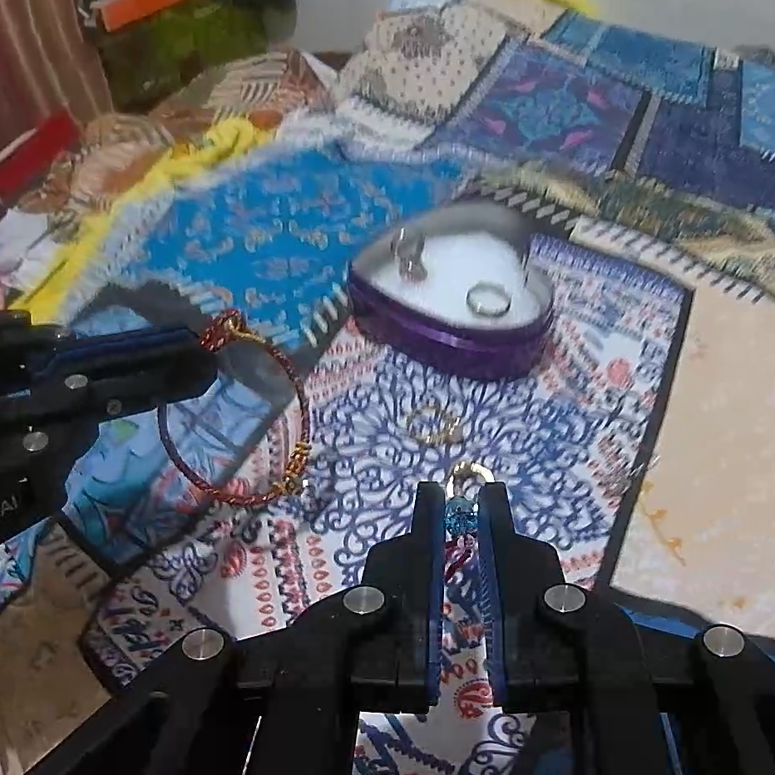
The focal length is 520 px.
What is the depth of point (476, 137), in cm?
49.5
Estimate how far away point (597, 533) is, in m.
0.195
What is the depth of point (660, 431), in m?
0.229
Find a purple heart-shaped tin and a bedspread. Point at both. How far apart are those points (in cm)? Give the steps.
Purple heart-shaped tin: at (451, 339), depth ≈ 23.0 cm
Bedspread: at (757, 406), depth ≈ 23.8 cm
Offset in the image plane ≈ 16.6 cm
Depth offset = 23.8 - 23.0 = 0.8 cm
Straight-line distance = √(offset in the image plane² + depth offset²) = √(16.6² + 0.8²) = 16.6 cm
